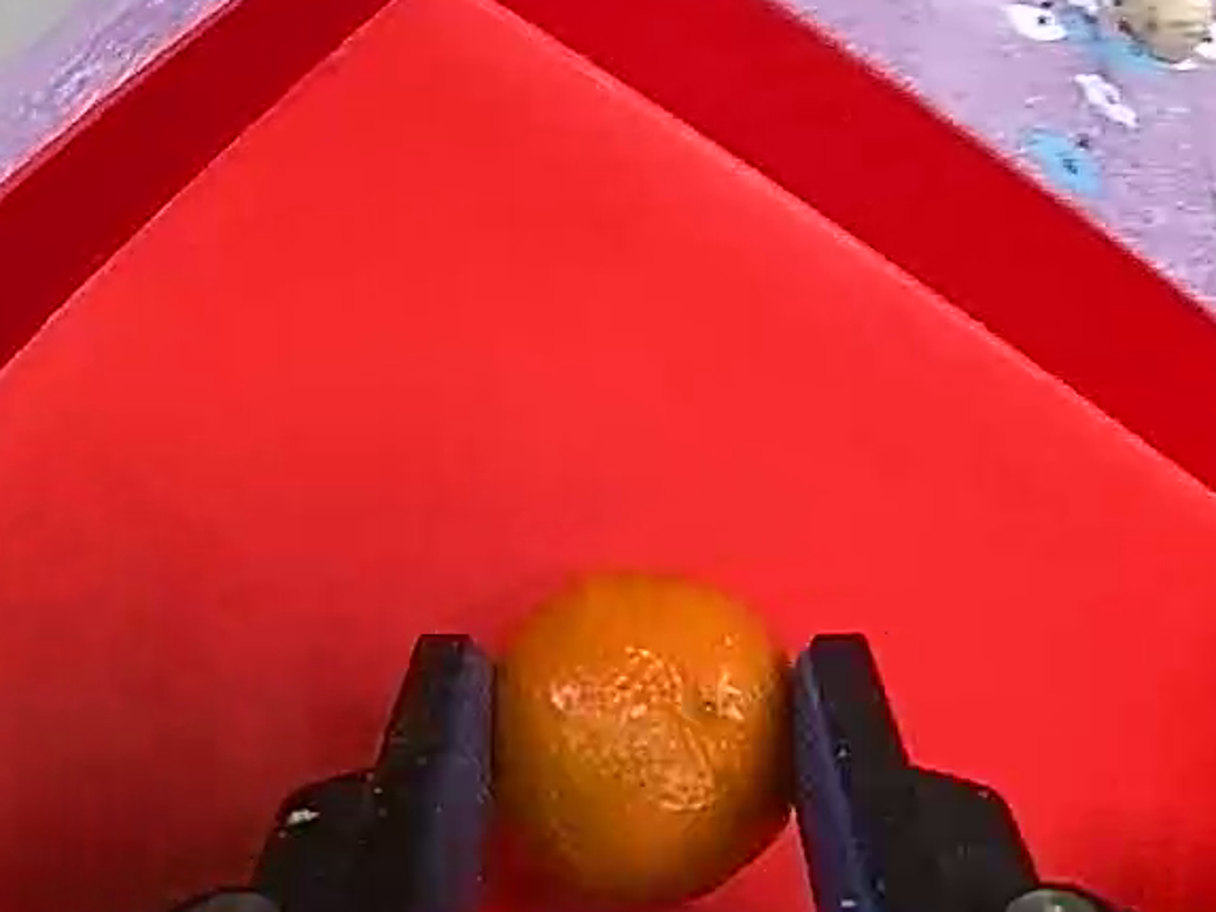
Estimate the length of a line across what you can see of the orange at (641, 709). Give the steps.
Real size ≈ 3.3 cm
Edges: (641, 577), (641, 900)
Apparent size = 900 − 577 = 323 px
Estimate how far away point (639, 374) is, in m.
0.20
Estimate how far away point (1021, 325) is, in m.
0.25
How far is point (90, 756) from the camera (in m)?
0.13
